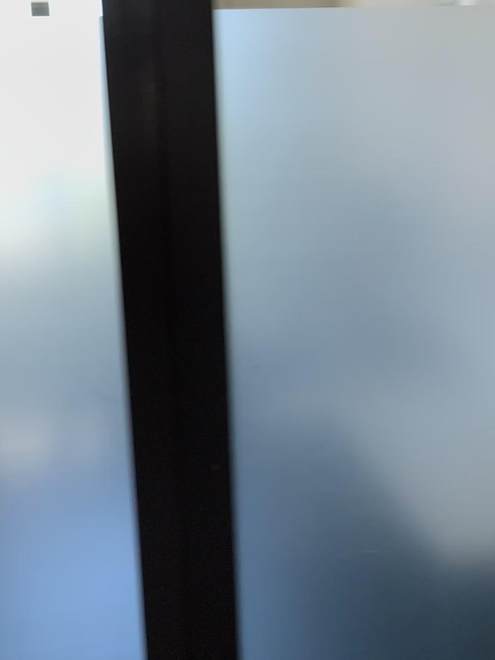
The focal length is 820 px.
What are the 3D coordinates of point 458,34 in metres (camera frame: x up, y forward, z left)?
(0.42, 1.16, -0.30)

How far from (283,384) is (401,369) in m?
0.18

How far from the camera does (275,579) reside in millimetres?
1307

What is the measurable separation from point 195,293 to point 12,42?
417 mm

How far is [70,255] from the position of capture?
1178mm

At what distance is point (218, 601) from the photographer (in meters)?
1.28

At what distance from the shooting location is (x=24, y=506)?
1.26m

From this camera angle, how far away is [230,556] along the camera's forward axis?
1.26 meters

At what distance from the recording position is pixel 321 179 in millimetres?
1182

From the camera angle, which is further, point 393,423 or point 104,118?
point 393,423

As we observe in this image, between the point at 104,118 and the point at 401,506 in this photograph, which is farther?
the point at 401,506

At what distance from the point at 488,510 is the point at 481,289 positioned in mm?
371

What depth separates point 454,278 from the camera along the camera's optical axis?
4.04 feet

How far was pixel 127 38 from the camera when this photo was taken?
3.57 feet

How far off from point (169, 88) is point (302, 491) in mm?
635

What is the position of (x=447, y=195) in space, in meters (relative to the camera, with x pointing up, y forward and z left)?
(0.20, 1.20, -0.29)

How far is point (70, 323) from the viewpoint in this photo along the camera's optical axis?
1198mm

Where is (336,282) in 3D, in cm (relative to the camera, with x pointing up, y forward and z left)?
(7, 122, -13)

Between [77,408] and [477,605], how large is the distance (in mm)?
746

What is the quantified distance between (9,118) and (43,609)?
0.76 m
